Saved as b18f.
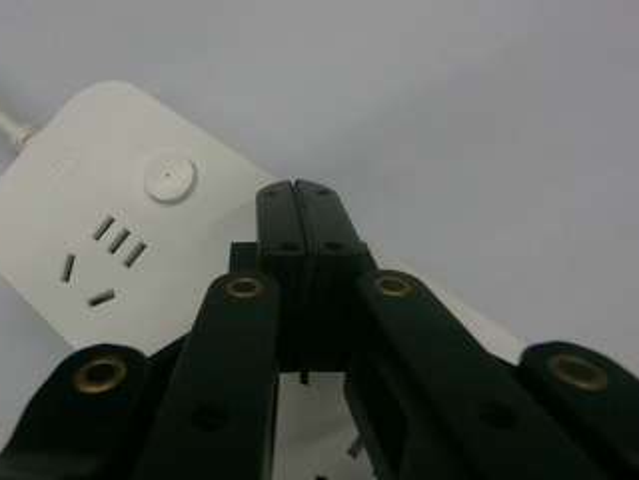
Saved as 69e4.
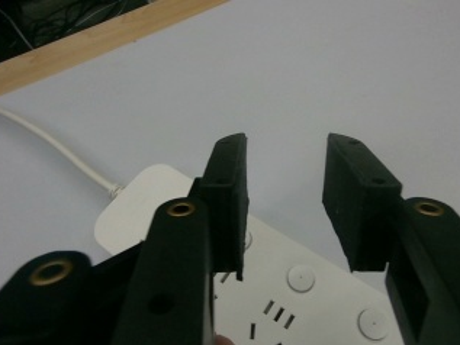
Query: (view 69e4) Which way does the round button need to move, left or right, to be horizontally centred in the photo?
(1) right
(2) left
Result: 2
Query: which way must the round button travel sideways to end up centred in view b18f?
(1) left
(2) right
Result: 2
